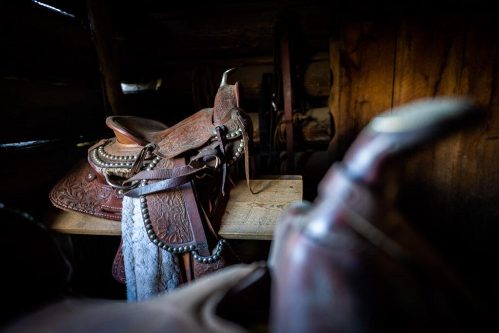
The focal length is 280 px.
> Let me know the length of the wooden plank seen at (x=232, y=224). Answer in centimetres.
It measures roughly 76.8 centimetres.
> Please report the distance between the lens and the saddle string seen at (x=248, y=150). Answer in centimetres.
Approximately 85.1 centimetres.
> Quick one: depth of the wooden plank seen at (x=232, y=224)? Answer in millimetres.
813 millimetres, roughly.
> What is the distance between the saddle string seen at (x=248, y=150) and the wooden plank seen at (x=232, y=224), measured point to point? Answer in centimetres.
About 22.0 centimetres.
